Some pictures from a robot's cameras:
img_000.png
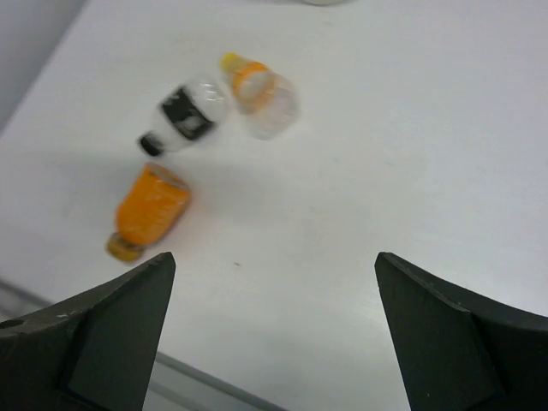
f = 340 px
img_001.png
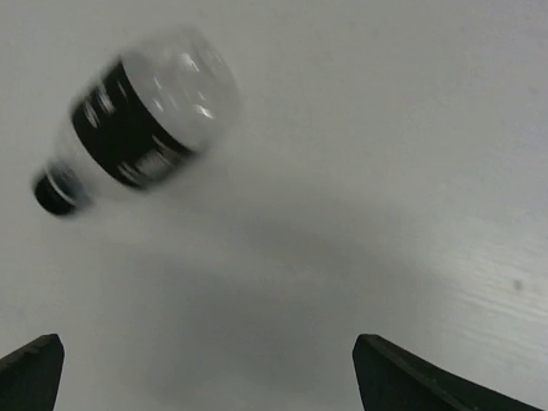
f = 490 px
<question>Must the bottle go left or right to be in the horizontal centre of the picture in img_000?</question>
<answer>right</answer>
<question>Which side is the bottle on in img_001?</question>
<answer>left</answer>
